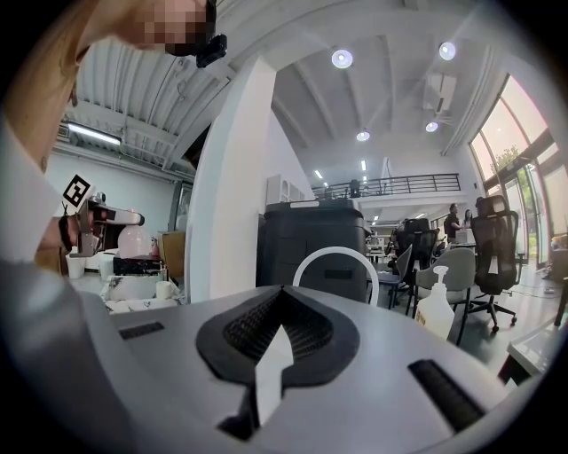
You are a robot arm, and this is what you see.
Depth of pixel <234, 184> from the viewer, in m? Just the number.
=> 0.54
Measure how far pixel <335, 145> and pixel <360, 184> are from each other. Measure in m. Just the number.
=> 1.78
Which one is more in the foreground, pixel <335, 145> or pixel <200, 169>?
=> pixel <200, 169>
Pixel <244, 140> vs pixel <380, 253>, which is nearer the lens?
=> pixel <244, 140>
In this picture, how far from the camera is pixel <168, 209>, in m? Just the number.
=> 2.99
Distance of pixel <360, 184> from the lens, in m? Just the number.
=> 4.64
